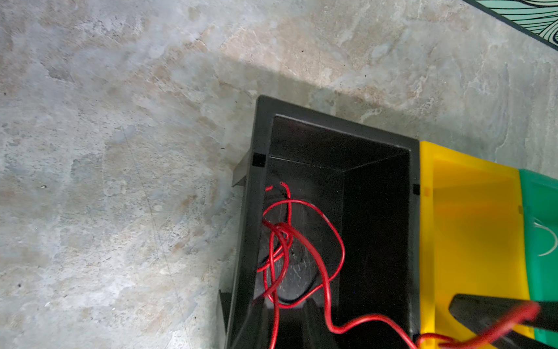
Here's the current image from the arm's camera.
**Estimate how far from the lens pixel (85, 208) is. Use millimetres.**
Approx. 155 mm

**Can you estimate how far pixel (362, 239) is from pixel (93, 178) (millimetres)?**
Approx. 208 mm

**How far away from the viewer does pixel (140, 289) sit (millimetres)?**
Approx. 158 mm

**What depth does the camera see pixel (362, 239) at (millimetres)?**
Approx. 180 mm

**distance from camera to pixel (467, 169) (millimetres)?**
Approx. 175 mm

**Estimate the distance from the camera to pixel (218, 174). Use millimetres.**
Approx. 186 mm

**From the camera, how far is pixel (116, 270) (millimetres)?**
Approx. 155 mm

